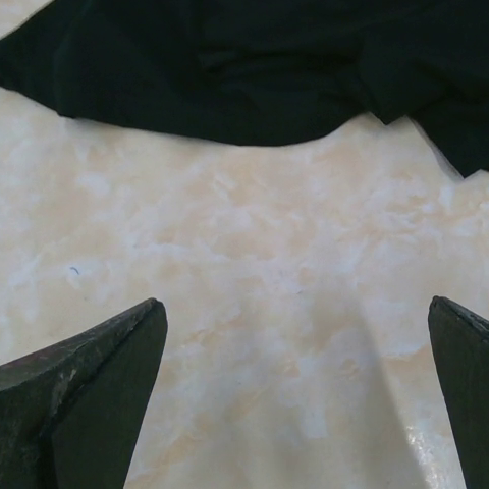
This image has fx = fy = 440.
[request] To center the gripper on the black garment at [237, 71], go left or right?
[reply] Hmm, left.
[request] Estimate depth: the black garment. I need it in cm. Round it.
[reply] Close to 28 cm.
